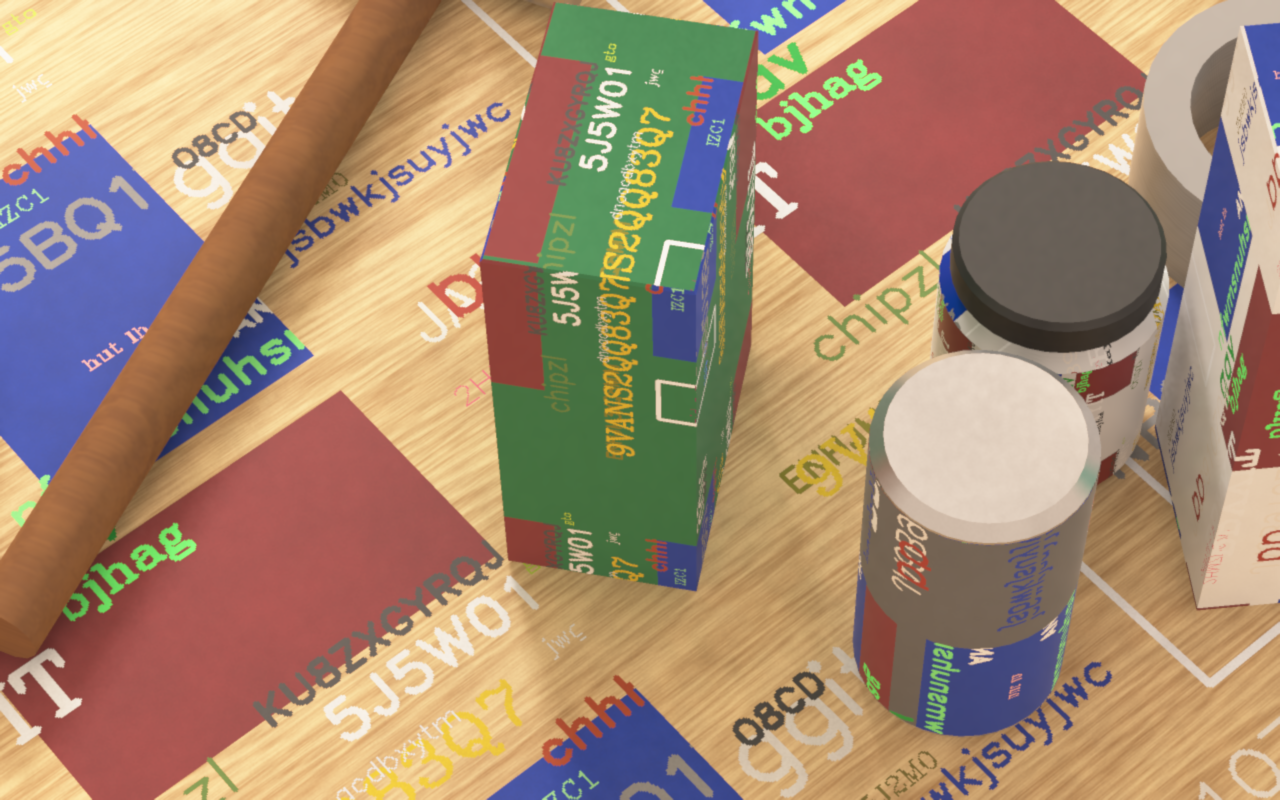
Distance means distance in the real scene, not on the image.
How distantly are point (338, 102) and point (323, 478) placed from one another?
14.2 cm

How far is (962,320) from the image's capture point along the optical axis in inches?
38.38

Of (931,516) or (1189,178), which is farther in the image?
(1189,178)

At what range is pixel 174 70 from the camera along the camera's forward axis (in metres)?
1.139

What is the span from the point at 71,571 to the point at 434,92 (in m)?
0.235

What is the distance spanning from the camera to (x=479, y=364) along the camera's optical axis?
1064mm

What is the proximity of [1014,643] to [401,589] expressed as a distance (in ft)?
0.670

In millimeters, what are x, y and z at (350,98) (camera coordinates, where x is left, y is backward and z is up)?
(101, -1101, 105)

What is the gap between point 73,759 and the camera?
983 millimetres

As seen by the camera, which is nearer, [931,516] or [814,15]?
[931,516]

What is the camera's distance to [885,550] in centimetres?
91.5

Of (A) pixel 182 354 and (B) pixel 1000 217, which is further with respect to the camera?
(A) pixel 182 354

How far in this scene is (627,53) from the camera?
92.9cm

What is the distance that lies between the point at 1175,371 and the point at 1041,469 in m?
0.129

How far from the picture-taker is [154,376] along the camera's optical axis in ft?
3.388

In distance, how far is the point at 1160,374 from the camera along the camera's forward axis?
105.8 cm

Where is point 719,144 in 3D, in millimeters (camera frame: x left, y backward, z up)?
(-23, -909, 73)

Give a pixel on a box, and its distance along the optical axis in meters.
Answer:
(623, 292), 0.886 meters
